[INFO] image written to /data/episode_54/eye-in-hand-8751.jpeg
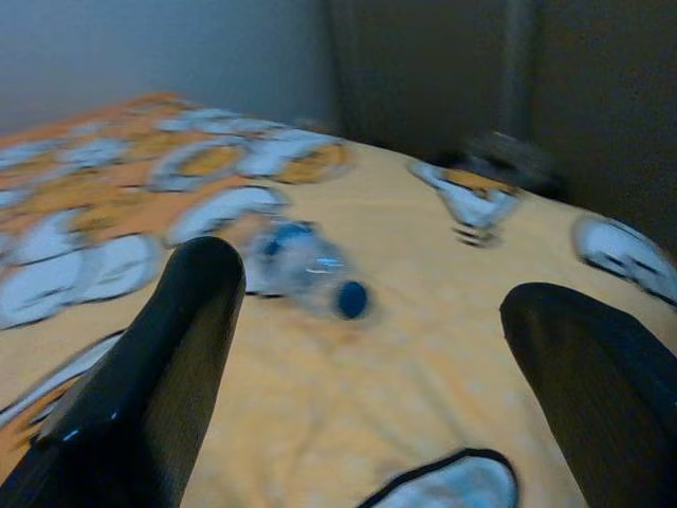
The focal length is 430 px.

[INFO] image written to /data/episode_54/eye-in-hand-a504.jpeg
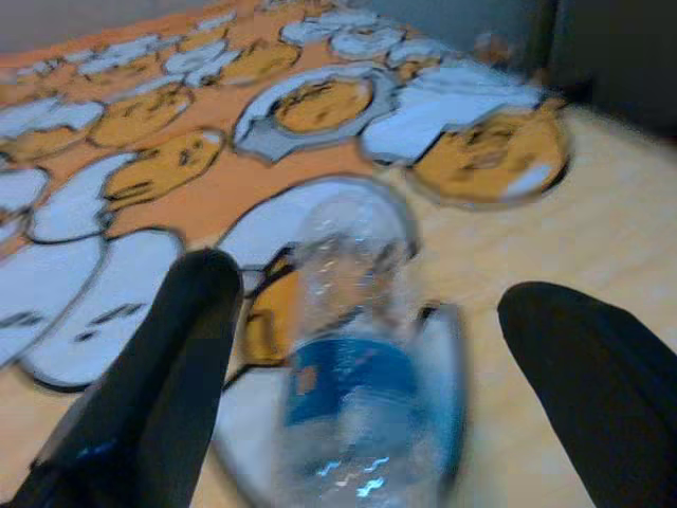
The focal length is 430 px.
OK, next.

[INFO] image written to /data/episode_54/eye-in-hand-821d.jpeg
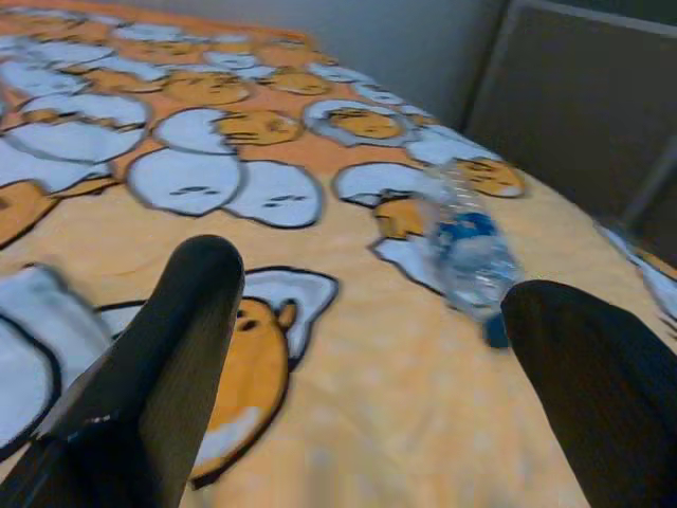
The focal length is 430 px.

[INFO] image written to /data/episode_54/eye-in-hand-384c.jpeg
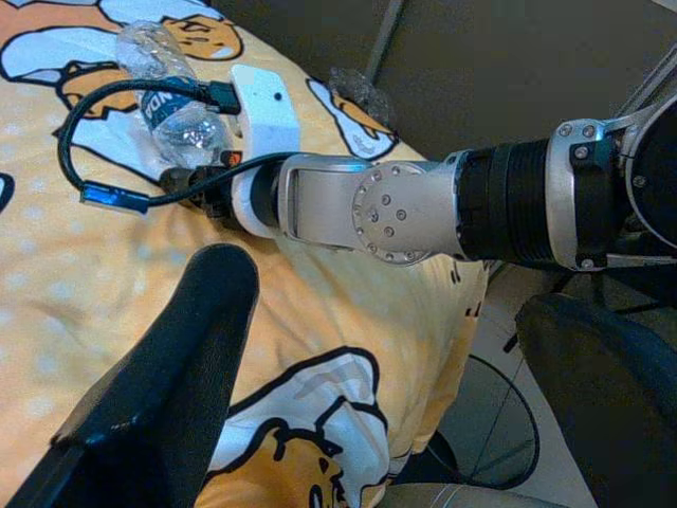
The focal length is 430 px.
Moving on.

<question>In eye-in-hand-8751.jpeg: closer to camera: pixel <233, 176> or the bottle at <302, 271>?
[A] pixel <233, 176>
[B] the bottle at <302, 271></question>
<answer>B</answer>
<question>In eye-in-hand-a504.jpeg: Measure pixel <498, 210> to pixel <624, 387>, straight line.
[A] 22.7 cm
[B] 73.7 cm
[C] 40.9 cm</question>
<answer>A</answer>
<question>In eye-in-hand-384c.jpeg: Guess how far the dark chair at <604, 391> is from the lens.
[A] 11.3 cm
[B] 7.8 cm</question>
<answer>B</answer>
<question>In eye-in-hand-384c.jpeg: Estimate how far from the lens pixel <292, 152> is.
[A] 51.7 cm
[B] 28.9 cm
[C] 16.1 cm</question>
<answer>B</answer>
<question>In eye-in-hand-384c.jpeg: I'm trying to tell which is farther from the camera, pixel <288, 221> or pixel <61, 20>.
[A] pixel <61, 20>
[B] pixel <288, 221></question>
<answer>A</answer>
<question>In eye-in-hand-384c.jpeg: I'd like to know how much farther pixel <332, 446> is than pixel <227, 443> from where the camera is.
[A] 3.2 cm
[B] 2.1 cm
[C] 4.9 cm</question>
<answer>C</answer>
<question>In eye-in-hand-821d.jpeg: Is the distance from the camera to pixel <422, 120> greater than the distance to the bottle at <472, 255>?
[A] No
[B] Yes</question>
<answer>B</answer>
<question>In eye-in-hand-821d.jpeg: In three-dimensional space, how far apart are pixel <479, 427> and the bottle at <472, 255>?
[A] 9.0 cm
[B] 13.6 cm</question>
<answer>B</answer>
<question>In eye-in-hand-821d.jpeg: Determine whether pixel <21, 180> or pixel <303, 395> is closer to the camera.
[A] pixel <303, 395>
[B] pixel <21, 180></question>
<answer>A</answer>
